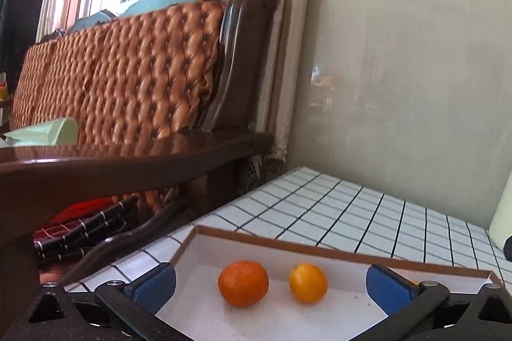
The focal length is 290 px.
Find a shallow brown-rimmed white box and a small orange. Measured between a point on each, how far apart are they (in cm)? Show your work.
Shallow brown-rimmed white box: pixel (197, 310), depth ≈ 22.5 cm
Small orange: pixel (243, 282), depth ≈ 22.3 cm
Gap across the image ≈ 4.8 cm
Depth gap = 22.5 - 22.3 = 0.2 cm
Distance = √(gap across the image² + depth gap²) = √(4.8² + 0.2²) = 4.8 cm
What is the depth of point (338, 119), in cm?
61.2
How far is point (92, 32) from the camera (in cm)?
71.5
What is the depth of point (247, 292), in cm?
22.2
